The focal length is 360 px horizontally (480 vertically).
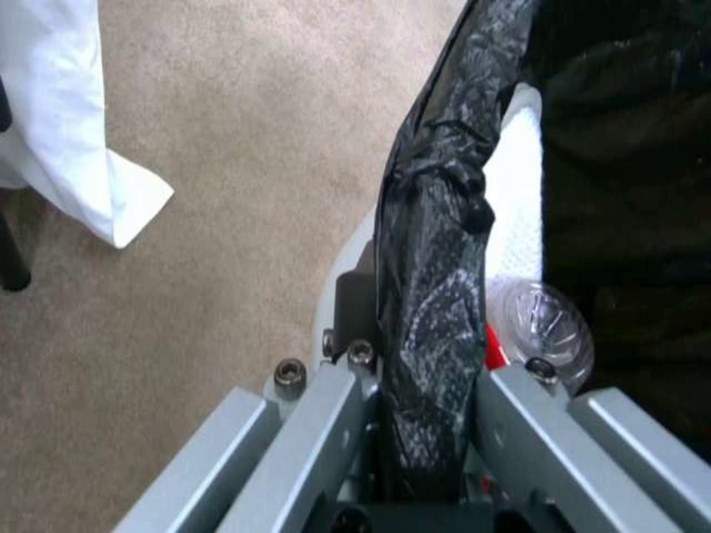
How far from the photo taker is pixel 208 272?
527mm

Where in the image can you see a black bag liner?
(436, 244)

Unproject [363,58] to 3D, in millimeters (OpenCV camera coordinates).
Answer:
(20, -389, 907)

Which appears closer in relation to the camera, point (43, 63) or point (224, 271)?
point (43, 63)

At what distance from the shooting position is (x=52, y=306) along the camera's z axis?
42.8 centimetres

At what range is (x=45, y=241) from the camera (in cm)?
44.7

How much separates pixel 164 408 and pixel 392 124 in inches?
25.69

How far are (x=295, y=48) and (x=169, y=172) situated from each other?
377 mm

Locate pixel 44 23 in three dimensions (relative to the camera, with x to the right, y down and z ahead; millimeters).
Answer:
(-265, -154, 307)

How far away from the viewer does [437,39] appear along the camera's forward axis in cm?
112.8

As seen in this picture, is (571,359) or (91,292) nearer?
(571,359)

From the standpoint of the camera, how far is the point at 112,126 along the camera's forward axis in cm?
53.9

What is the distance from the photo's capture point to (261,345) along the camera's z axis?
0.525 m

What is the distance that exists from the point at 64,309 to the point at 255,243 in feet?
0.820

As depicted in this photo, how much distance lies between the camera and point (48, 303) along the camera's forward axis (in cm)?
42.7

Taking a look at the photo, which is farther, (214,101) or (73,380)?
(214,101)

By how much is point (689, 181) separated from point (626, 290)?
0.176 ft

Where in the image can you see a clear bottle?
[545,326]

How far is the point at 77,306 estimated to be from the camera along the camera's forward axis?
0.438 m
